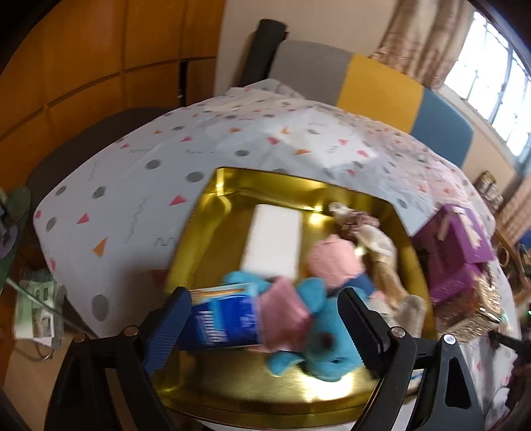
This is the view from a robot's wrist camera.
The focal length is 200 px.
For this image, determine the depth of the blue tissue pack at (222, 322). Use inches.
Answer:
Maybe 5.9 in.
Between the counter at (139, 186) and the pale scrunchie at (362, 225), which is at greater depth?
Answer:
The counter is farther.
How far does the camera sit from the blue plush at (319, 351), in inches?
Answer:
The blue plush at (319, 351) sits about 5.2 in away.
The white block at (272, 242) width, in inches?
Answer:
It's about 2.4 in across.
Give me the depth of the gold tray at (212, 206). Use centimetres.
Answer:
It's about 27.9 cm away.
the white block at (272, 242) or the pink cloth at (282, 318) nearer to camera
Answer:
That's the pink cloth.
